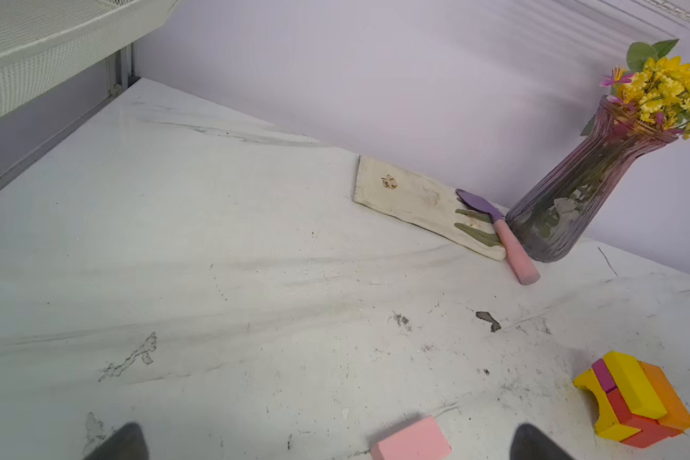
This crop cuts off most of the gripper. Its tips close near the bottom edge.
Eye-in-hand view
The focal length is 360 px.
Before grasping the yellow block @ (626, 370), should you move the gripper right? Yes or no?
Yes.
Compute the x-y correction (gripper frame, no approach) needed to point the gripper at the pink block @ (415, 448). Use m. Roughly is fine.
0.07 m right, 0.17 m down.
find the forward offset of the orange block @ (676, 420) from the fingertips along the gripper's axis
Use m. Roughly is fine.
0.17 m.
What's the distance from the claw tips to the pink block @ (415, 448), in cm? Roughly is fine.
22 cm.
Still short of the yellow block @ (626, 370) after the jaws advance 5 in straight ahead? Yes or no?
Yes.
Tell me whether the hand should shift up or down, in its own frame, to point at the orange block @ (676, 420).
Down.
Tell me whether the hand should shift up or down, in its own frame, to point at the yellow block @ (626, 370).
Down.
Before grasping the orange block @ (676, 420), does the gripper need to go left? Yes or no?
No.
